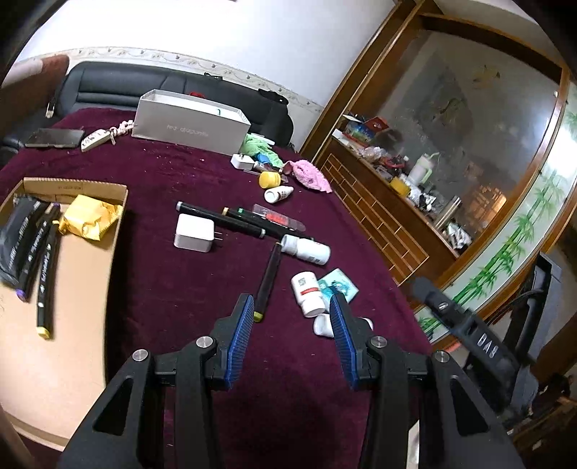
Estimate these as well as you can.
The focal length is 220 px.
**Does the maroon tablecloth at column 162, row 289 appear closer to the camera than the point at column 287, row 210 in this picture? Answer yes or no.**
yes

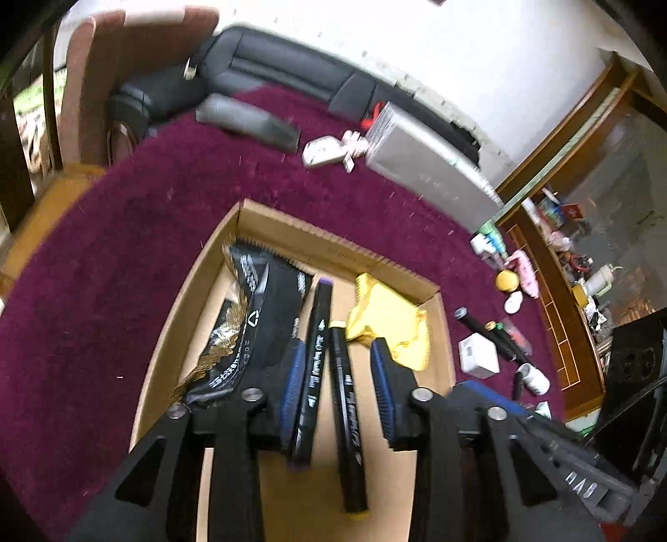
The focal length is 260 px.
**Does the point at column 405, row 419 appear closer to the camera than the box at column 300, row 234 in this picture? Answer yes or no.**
yes

